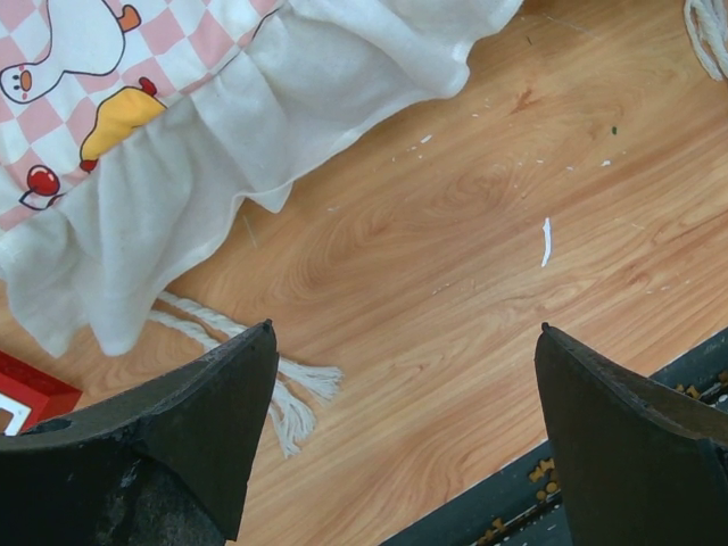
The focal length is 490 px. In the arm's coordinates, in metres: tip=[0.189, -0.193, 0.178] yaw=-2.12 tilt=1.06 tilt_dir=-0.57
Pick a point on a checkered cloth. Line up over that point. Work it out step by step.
Checkered cloth: pixel (1, 147)
Spot straight below the gripper: (395, 348)
Error right in the picture ≈ -0.160 m
Error up in the picture ≈ 0.073 m
Picture right, in the arm's axes = (cos(yaw), sin(yaw)) = (cos(-2.12), sin(-2.12)) = (-0.522, -0.853)
Picture up, in the arm's axes = (-sin(yaw), cos(yaw)) = (0.853, -0.522)
Move = error right × picture right + error up × picture up = -0.160 × (-0.522, -0.853) + 0.073 × (0.853, -0.522) = (0.146, 0.098) m
Target = tip + move = (0.189, -0.193) + (0.146, 0.098) = (0.335, -0.095) m
Distance to move = √(0.146² + 0.098²) = 0.176 m
Lined up before the move (within 0.02 m)? 0.176 ≥ 0.02, so no
